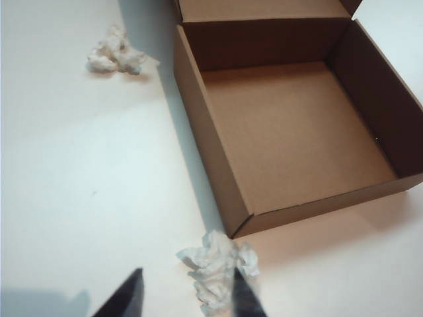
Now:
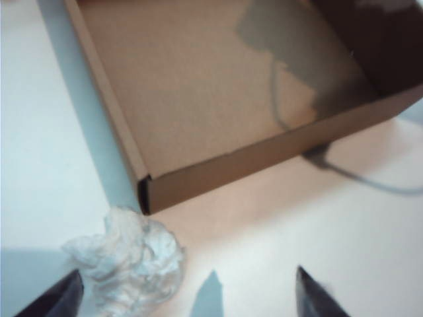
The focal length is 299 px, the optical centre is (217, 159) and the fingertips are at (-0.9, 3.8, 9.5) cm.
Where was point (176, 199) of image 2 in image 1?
[253, 230]
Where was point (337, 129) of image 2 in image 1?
[365, 196]
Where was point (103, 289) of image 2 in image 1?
[206, 283]
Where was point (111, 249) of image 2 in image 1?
[213, 257]
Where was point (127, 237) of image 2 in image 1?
[223, 251]
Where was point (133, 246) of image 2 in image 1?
[227, 257]
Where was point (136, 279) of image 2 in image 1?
[228, 279]
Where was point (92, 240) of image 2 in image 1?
[199, 250]
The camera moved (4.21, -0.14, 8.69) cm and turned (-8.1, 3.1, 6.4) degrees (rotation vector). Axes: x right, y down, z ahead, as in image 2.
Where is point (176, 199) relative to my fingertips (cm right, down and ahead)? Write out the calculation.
Match in image 1: (253, 230)
Lens distortion: small
With the camera's turn undone = (253, 230) rotated by (8.1, -3.1, -6.4) degrees = (241, 183)
Parallax in x = 241 − 176 = 65 px
Pixels from centre = 241 − 217 = 24 px
Depth = (focal length × move right − pixels from centre × move ahead) / parallax = (299 × 4.21 − 24 × 8.69) / 65 = (1258.79 − 208.56) / 65 = 1050.23 / 65 = 16.2 cm
Right of the camera = (x − centre x) × depth / focal length = (176 − 217) × 16.2 / 299 = -2.2 cm
Down from the camera = (y − centre y) × depth / focal length = (199 − 159) × 16.2 / 299 = 2.2 cm
Offset = (right, down, depth) − fingertips = (-2.2, 2.2, 16.2) − (-0.9, 3.8, 9.5) = (-1.3, -1.6, 6.7) cm
Would closing now pinch that exact spot? no
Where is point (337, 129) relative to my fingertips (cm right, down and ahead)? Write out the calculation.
Match in image 1: (365, 196)
Lens distortion: small
With the camera's turn undone = (365, 196) rotated by (8.1, -3.1, -6.4) degrees = (346, 138)
Parallax in x = 346 − 337 = 9 px, too small to triangulate
Estimated depth ≈ 18.2 cm
Right of the camera = (x − centre x) × depth / focal length = (337 − 217) × 18.2 / 299 = 7.3 cm
Down from the camera = (y − centre y) × depth / focal length = (129 − 159) × 18.2 / 299 = -1.8 cm
Offset = (right, down, depth) − fingertips = (7.3, -1.8, 18.2) − (-0.9, 3.8, 9.5) = (8.2, -5.6, 8.7) cm
Would closing now pinch that exact spot? no
